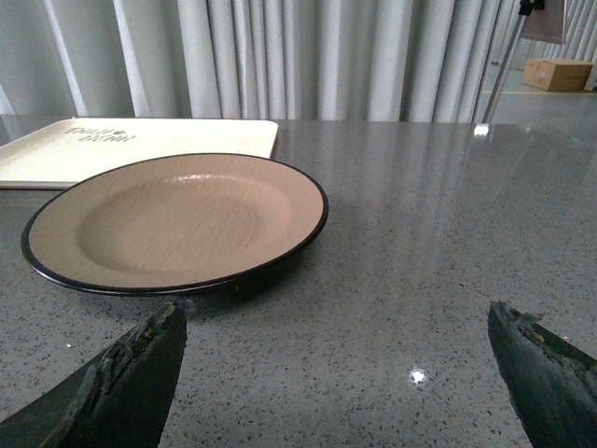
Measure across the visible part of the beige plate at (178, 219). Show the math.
Actual span ≈ 21.2 cm
Edge pixels: (23, 232), (326, 218)
Apparent span = √((326 - 23)² + (232 - 218)²) = 303 px
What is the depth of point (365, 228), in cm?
36.2
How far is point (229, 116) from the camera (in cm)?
70.8
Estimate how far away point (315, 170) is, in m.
0.491
